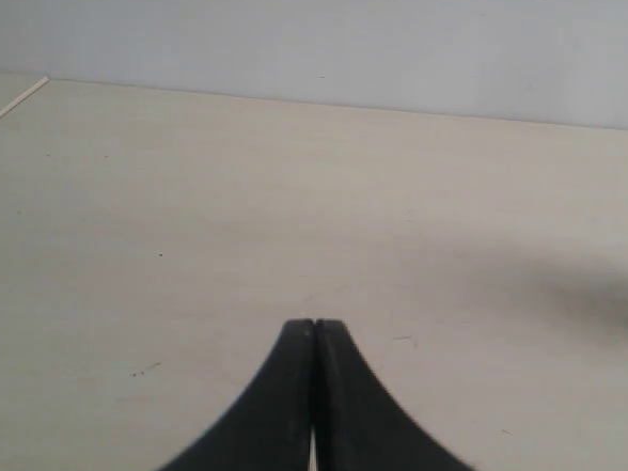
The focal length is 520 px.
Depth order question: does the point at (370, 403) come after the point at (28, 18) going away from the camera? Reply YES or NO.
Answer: NO
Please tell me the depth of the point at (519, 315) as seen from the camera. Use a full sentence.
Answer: The distance between the camera and the point at (519, 315) comes out to 39.0 cm.
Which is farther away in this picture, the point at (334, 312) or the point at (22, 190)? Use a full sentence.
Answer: Seen from the camera, of the point at (334, 312) and the point at (22, 190) the further one is the point at (22, 190).
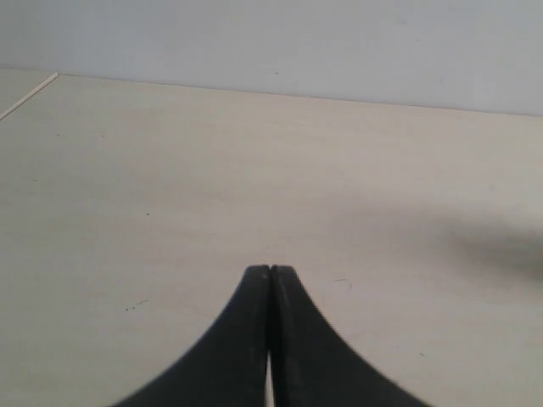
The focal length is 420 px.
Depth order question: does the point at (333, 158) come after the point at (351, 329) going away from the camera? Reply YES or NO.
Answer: YES
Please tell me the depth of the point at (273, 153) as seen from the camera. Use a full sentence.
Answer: The distance between the camera and the point at (273, 153) comes out to 53.8 cm.
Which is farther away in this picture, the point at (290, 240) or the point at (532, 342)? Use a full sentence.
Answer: Seen from the camera, of the point at (290, 240) and the point at (532, 342) the further one is the point at (290, 240).
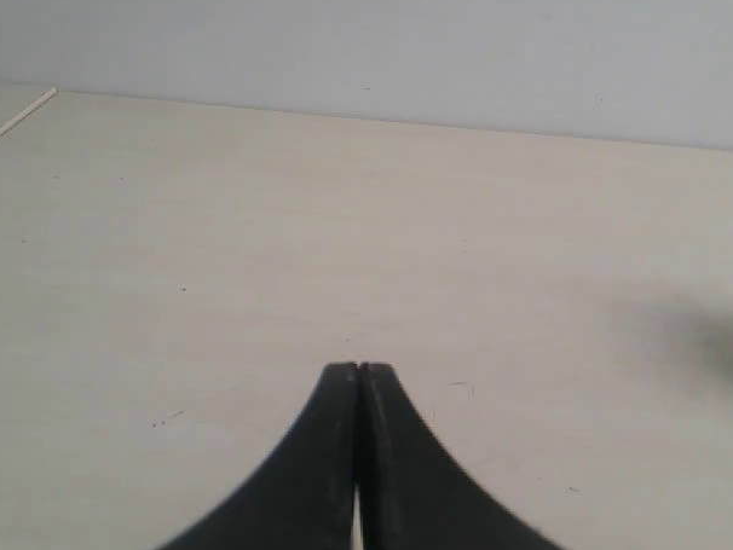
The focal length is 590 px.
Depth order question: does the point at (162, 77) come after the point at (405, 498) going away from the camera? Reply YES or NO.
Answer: YES
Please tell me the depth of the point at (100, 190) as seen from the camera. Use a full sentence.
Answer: The distance between the camera and the point at (100, 190) comes out to 53.0 cm.
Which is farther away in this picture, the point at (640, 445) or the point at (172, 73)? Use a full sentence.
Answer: Seen from the camera, of the point at (640, 445) and the point at (172, 73) the further one is the point at (172, 73).
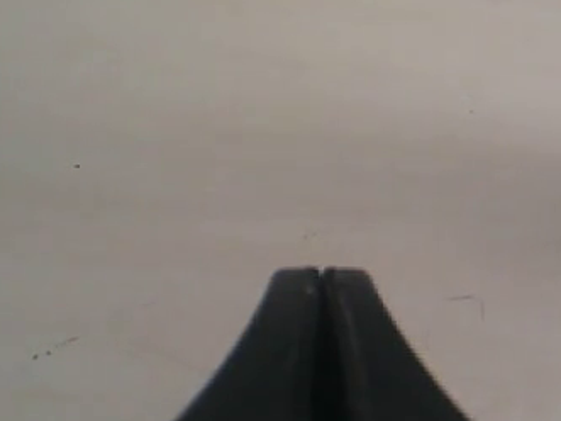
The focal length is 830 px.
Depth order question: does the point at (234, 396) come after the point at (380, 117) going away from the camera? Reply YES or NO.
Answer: NO
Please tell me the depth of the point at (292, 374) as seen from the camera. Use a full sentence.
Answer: The distance between the camera and the point at (292, 374) comes out to 9.0 cm.
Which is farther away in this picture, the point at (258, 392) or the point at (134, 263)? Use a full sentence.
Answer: Seen from the camera, of the point at (258, 392) and the point at (134, 263) the further one is the point at (134, 263).
